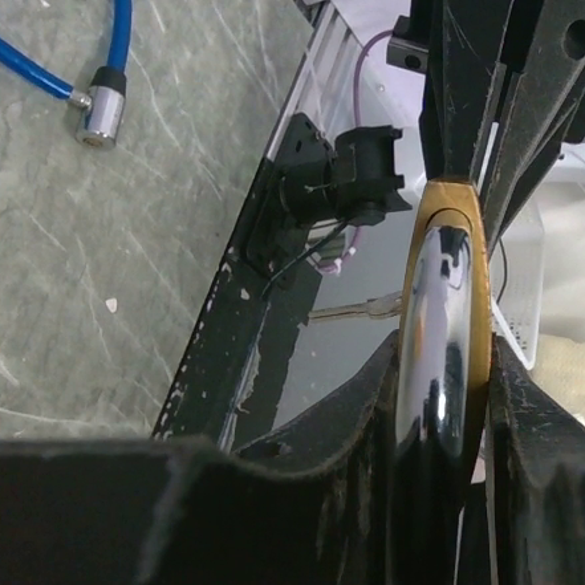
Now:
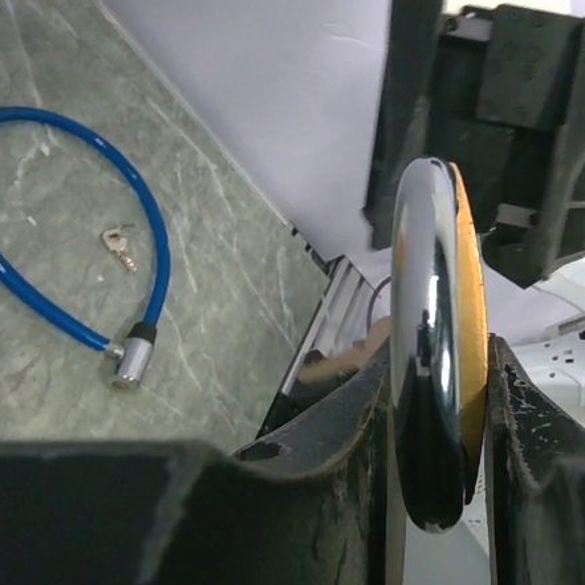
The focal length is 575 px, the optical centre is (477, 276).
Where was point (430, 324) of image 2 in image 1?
moved
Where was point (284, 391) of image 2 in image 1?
[269, 157]
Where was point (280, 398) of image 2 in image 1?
[265, 164]
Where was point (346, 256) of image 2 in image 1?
[331, 0]
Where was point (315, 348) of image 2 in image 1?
[299, 110]
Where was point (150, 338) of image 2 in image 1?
[119, 88]
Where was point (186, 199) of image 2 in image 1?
out of view
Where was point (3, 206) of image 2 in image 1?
out of view
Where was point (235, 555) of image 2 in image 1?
on the gripper
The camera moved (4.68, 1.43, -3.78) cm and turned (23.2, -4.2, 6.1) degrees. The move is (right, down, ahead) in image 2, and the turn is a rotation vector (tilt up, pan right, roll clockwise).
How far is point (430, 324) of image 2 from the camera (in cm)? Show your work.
Same point in image 1: it moved, so can't triangulate
Estimated depth ≈ 9.7 cm
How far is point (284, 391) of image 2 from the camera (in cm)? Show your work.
Same point in image 1: (269, 157)
Lens distortion: small
Without the rotation = (269, 157) rotated by (-23.2, 4.2, -6.1) degrees = (316, 413)
Shift in x = 316 - 284 = 32 px
Pixels from centre = 316 - 477 = -161 px
Depth = (focal length * move right - pixels from centre * move ahead) / shift = (575 * 4.68 - (-161) * (-3.78)) / 32 = (2691 - 608.58) / 32 = 2082.42 / 32 = 65.1 cm
